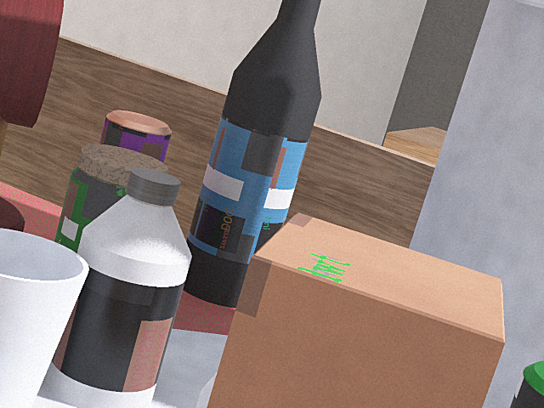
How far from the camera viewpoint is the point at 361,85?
441.3 centimetres

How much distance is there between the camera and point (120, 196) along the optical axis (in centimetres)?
73.1

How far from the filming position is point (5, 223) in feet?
2.63

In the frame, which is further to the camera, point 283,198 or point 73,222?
point 283,198

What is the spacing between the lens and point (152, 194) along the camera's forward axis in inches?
23.41

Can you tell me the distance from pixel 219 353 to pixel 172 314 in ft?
0.47

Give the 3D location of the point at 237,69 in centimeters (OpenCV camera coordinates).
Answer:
(-2.8, -11.0, 85.3)

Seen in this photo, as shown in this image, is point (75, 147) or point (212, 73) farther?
point (212, 73)

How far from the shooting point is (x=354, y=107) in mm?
4434

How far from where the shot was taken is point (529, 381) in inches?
20.25

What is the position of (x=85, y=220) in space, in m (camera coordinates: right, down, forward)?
(-0.132, 0.012, 0.737)

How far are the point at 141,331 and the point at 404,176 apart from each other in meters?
0.49

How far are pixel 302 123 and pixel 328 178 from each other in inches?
8.76

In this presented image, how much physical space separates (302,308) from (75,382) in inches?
13.65

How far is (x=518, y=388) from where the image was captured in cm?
52.5

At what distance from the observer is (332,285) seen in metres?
0.28

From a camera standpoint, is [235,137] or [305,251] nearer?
[305,251]

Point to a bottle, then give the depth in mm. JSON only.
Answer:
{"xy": [124, 299], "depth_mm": 590}
